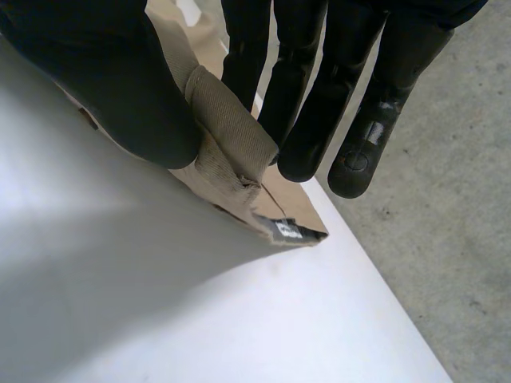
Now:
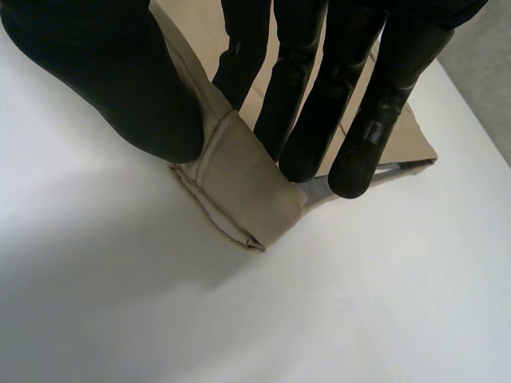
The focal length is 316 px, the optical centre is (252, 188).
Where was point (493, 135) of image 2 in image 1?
[359, 236]
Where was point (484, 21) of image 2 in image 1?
[339, 133]
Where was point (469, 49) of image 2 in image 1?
[330, 155]
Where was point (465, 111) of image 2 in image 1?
[333, 212]
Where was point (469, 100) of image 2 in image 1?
[335, 202]
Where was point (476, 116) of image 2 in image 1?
[342, 218]
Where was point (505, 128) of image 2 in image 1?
[367, 230]
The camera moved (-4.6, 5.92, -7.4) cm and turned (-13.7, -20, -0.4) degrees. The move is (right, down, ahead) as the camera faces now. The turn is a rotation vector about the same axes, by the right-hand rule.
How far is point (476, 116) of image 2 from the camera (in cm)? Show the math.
In image 1: (342, 218)
Lens distortion: small
Without the rotation = (342, 218) rotated by (13.7, 20, 0.4) degrees = (482, 141)
Disparity in y = 141 - 116 = 25 px
Pixels from centre = 141 - 188 = -47 px
Depth = (focal length * move down - pixels from centre * move ahead) / disparity = (316 * 5.92 - (-47) * (-7.4)) / 25 = (1870.72 - 347.8) / 25 = 1522.92 / 25 = 60.9 cm
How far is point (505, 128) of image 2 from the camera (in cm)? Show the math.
In image 1: (367, 230)
Lens distortion: small
Without the rotation = (367, 230) rotated by (13.7, 20, 0.4) degrees = (516, 156)
Disparity in y = 156 - 128 = 28 px
Pixels from centre = 156 - 188 = -32 px
Depth = (focal length * move down - pixels from centre * move ahead) / disparity = (316 * 5.92 - (-32) * (-7.4)) / 28 = (1870.72 - 236.8) / 28 = 1633.92 / 28 = 58.4 cm
